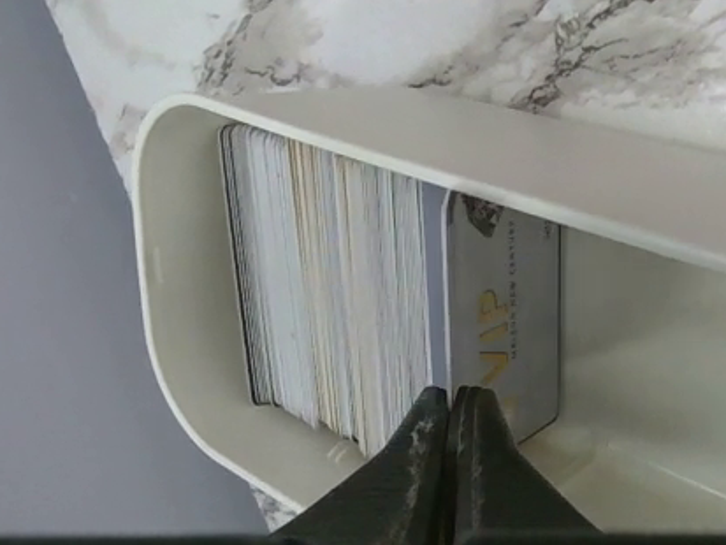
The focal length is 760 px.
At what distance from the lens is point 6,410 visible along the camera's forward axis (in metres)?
0.376

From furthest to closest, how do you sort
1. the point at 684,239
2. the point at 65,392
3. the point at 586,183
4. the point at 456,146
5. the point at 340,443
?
the point at 65,392, the point at 340,443, the point at 456,146, the point at 586,183, the point at 684,239

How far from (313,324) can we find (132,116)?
0.196 meters

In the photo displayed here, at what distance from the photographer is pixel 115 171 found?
0.421 metres

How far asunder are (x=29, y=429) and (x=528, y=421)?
263 millimetres

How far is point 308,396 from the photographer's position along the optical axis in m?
0.222

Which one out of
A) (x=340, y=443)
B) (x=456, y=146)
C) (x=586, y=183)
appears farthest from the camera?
(x=340, y=443)

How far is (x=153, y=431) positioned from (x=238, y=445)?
0.209 meters

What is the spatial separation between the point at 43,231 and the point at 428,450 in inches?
13.69

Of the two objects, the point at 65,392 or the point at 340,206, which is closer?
the point at 340,206

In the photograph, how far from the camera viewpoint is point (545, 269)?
197 millimetres

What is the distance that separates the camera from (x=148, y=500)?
0.398 m

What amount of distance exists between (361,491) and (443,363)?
89 millimetres

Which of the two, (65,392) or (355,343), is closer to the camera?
(355,343)

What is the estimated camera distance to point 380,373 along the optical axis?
7.80 inches

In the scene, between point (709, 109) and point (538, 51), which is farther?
point (538, 51)

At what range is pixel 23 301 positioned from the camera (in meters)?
0.394

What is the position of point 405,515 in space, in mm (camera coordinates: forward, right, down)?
(83, 5, 27)

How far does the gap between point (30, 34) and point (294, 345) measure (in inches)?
11.54

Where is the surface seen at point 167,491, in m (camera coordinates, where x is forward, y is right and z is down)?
(0.405, -0.097, 0.112)

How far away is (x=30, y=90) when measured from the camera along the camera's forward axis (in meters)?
0.425

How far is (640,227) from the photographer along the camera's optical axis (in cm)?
11.8

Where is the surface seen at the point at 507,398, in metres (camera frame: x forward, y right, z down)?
(0.197, 0.038, 0.033)
